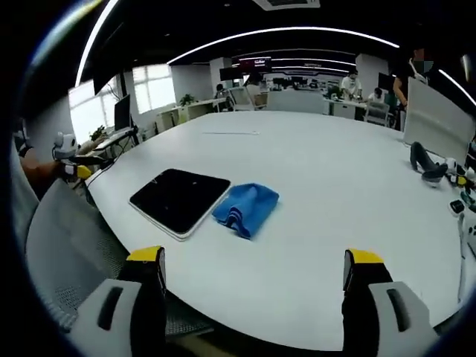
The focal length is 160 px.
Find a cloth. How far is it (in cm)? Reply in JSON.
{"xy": [246, 207], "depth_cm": 22.5}
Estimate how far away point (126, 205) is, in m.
0.29
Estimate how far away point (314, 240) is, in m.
0.19
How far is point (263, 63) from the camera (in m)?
2.39
